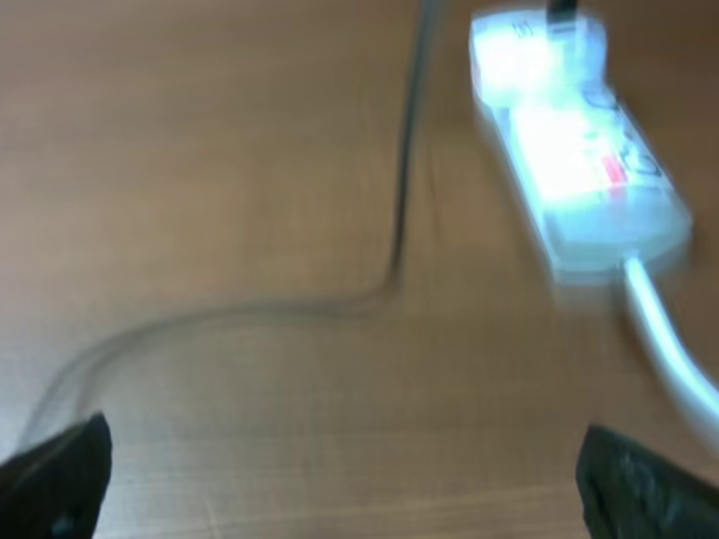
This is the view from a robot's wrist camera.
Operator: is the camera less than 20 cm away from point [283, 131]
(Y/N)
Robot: N
